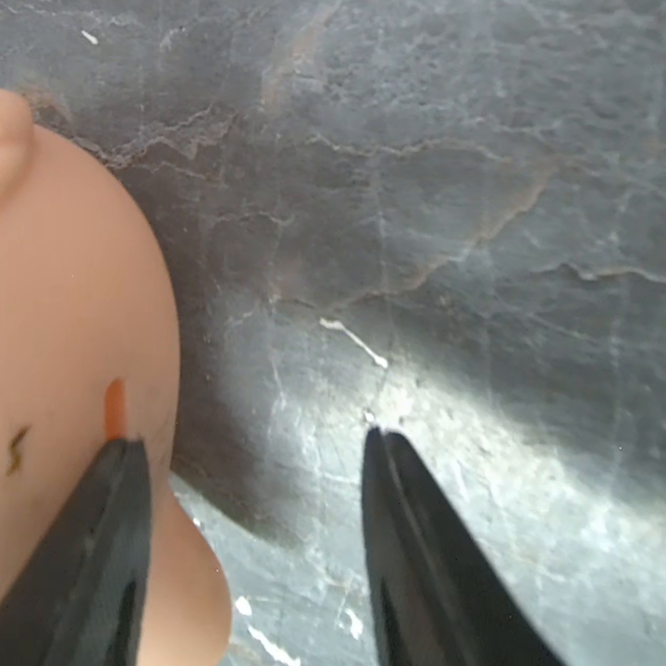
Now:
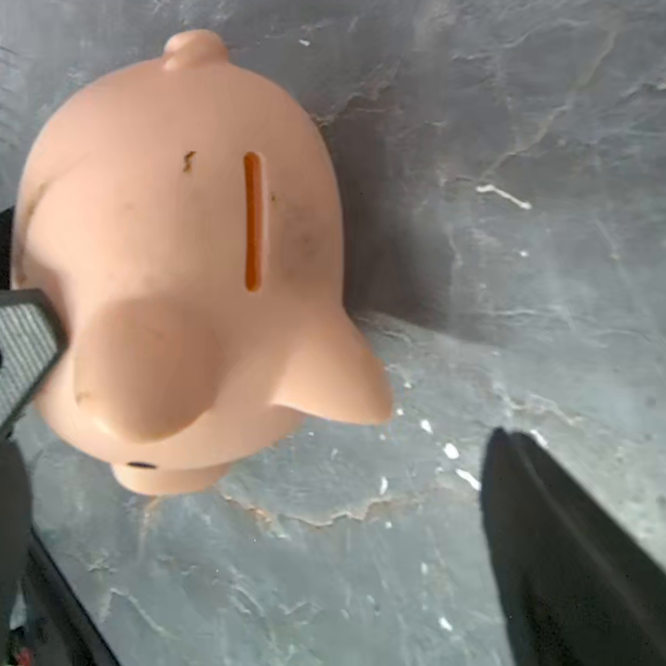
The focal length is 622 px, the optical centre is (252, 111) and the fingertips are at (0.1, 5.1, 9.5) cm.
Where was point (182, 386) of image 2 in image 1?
out of view
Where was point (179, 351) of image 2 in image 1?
out of view
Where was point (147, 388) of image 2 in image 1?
out of view
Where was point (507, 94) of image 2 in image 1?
[381, 215]
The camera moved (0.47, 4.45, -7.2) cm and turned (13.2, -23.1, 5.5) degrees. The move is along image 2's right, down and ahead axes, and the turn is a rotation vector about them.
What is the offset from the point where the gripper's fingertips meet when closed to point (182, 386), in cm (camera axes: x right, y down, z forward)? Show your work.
Same point in image 1: out of view, so can't triangulate
Depth by eye ≈ 13.5 cm
Right of the camera ≈ -1.5 cm
Down from the camera ≈ 5.6 cm
Offset = (right, down, depth) - fingertips = (-1.5, 5.6, 13.5) - (0.1, 5.1, 9.5) = (-1.6, 0.5, 4.0) cm
Between the fingers? no
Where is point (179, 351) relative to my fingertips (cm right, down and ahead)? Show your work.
Same point in image 1: out of view, so can't triangulate
Depth by eye ≈ 13.7 cm
Right of the camera ≈ -1.6 cm
Down from the camera ≈ 4.9 cm
Offset = (right, down, depth) - fingertips = (-1.6, 4.9, 13.7) - (0.1, 5.1, 9.5) = (-1.7, -0.2, 4.2) cm
Between the fingers? no
